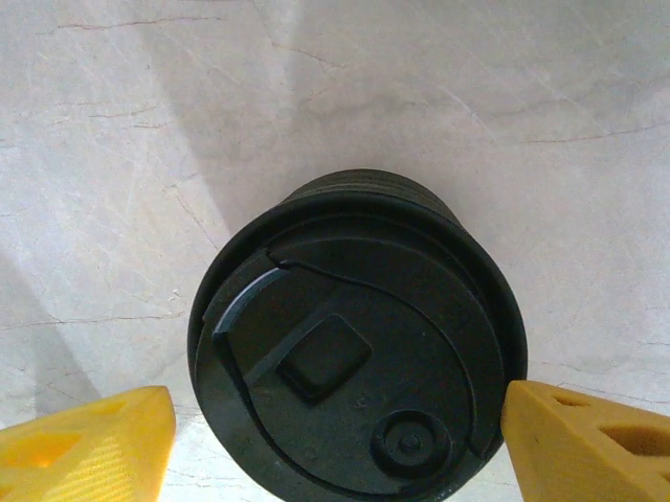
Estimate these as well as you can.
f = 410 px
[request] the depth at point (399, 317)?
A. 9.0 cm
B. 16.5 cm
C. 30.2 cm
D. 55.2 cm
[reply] A
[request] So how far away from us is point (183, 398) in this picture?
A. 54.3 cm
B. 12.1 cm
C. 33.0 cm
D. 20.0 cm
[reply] D
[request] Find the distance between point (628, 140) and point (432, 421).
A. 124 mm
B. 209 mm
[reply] A
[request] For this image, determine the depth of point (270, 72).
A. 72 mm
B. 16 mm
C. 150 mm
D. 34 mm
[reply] C
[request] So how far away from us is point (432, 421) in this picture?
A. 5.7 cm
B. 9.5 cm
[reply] B
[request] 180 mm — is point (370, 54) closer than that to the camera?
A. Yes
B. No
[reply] A
